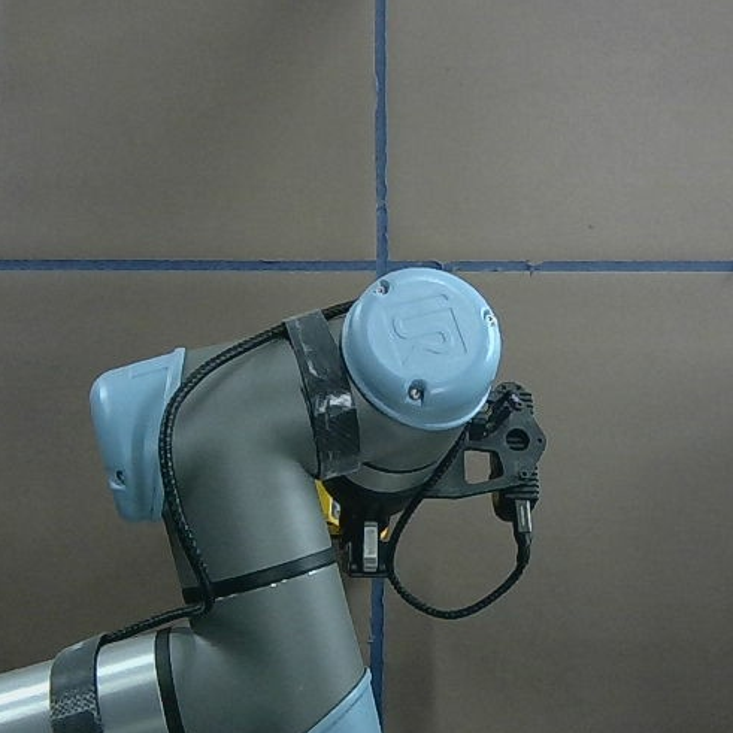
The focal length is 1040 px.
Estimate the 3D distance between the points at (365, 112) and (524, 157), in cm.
15.1
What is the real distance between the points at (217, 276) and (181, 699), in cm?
49.3
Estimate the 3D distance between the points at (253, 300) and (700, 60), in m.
0.476
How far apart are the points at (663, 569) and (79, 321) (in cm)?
51.8
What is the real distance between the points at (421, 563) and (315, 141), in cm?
39.4
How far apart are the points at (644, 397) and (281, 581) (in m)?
0.465
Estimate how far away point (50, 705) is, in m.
0.464
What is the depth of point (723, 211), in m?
0.925
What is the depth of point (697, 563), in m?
0.812
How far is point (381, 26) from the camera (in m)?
0.987
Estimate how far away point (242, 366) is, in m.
0.488
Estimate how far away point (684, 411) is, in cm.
85.4
